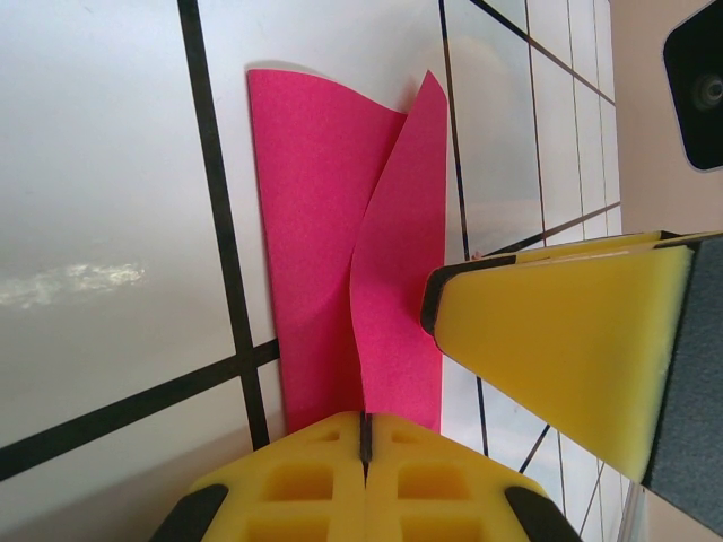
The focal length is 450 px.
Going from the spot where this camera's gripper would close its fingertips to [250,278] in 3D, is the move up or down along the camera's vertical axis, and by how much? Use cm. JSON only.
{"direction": "up", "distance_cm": 3.3}

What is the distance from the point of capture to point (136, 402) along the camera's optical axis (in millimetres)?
67

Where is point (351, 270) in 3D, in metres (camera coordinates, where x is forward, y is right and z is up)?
(0.104, -0.002, 0.001)

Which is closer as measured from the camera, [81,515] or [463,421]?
[81,515]

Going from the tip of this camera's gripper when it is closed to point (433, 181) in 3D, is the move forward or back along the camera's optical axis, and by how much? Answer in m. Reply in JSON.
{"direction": "forward", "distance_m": 0.038}

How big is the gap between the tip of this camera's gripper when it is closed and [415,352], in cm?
3.4

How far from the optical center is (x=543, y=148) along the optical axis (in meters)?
0.242

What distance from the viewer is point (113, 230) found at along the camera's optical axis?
0.212 feet

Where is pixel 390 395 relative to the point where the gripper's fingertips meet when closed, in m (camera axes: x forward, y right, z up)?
(0.019, 0.006, 0.003)

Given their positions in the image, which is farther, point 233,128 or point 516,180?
point 516,180

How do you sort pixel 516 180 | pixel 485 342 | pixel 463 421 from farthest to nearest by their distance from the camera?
pixel 516 180
pixel 463 421
pixel 485 342

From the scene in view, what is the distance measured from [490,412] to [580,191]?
0.672ft

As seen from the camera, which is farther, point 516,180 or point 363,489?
point 516,180

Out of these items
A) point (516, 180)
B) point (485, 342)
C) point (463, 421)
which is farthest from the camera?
point (516, 180)

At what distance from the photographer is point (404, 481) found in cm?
6.9

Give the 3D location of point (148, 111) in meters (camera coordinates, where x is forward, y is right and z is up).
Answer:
(0.069, -0.033, 0.025)

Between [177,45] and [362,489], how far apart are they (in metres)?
0.075

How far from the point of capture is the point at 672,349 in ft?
0.209

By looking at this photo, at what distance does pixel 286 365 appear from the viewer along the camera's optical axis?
8.9 cm

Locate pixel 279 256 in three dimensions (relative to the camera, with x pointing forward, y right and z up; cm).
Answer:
(8.8, -1.6, 0.3)

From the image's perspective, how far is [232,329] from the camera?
0.264 feet

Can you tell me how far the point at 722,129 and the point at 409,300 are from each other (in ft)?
0.320

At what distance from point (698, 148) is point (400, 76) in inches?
3.49

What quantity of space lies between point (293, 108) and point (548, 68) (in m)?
0.219

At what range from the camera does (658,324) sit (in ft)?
0.208

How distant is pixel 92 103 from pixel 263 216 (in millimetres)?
33

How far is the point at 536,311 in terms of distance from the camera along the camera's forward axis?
7.5 centimetres
